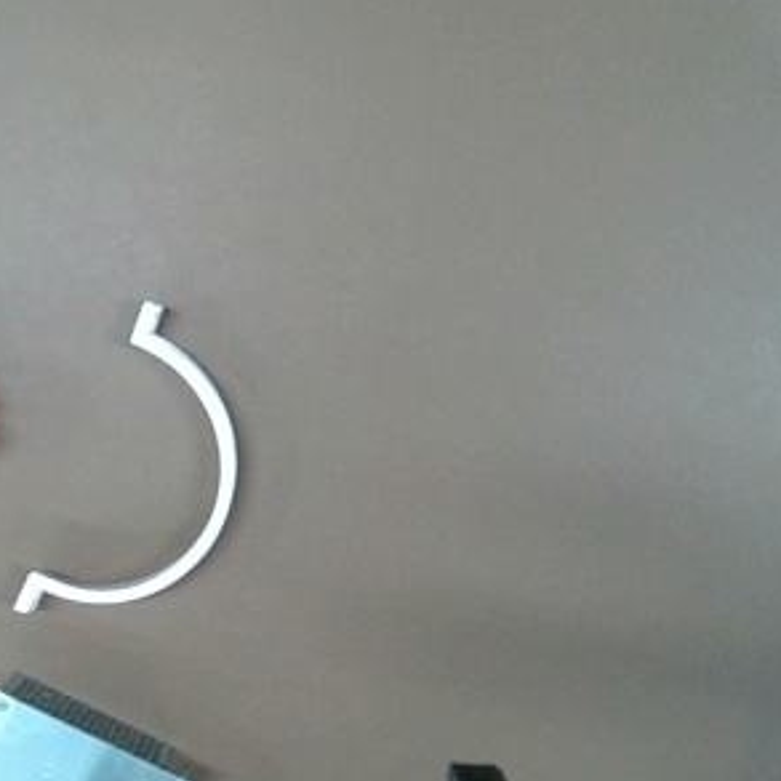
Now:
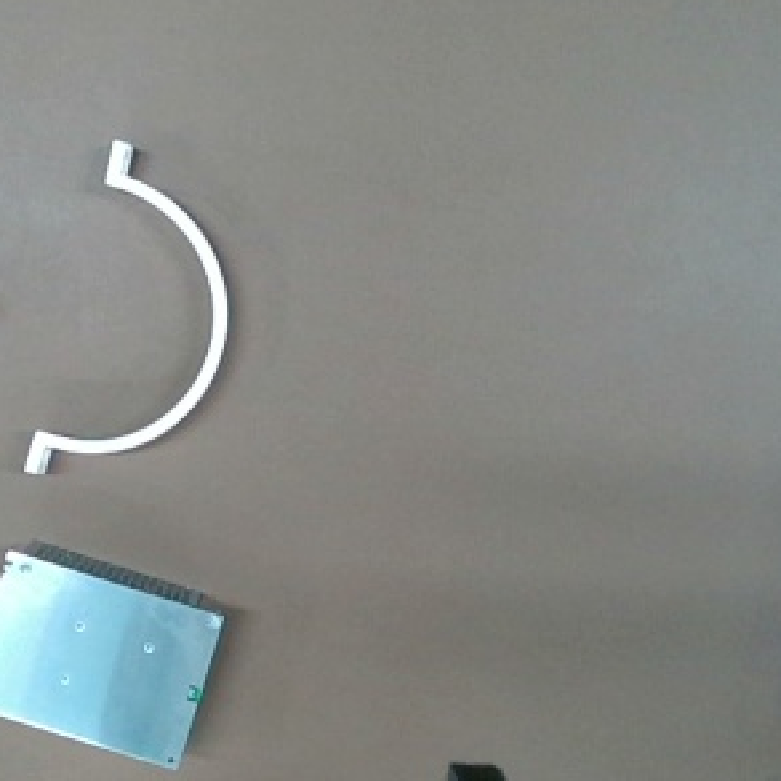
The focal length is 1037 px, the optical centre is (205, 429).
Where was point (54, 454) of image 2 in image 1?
[46, 597]
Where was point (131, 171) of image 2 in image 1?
[159, 330]
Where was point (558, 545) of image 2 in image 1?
[533, 752]
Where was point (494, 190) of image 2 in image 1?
[514, 396]
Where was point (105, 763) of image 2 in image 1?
out of view
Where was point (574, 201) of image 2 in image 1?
[592, 418]
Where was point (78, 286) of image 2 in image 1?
[92, 432]
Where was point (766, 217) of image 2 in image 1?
out of view
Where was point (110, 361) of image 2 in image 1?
[114, 509]
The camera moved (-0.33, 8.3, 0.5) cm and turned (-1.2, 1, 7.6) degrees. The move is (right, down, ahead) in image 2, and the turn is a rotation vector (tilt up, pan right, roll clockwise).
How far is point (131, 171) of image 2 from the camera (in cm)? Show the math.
Same point in image 1: (159, 330)
Lens distortion: small
With the camera's turn undone = (159, 330) rotated by (1.2, -1, -7.6) degrees = (127, 316)
Disparity in y = 316 − 171 = 145 px
Pixels from centre = 316 − 429 = -113 px
Depth = (focal length × move down − pixels from centre × move ahead) / disparity = (1037 × 8.3 − (-113) × 0.5) / 145 = (8607.1 − (-56.5)) / 145 = 8663.6 / 145 = 59.7 cm
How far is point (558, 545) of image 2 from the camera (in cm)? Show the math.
Same point in image 1: (533, 752)
Lens distortion: small
With the camera's turn undone = (533, 752) rotated by (1.2, -1, -7.6) degrees = (549, 682)
Disparity in y = 682 − 545 = 137 px
Pixels from centre = 682 − 429 = 253 px
Depth = (focal length × move down − pixels from centre × move ahead) / disparity = (1037 × 8.3 − 253 × 0.5) / 137 = (8607.1 − 126.5) / 137 = 8480.6 / 137 = 61.9 cm
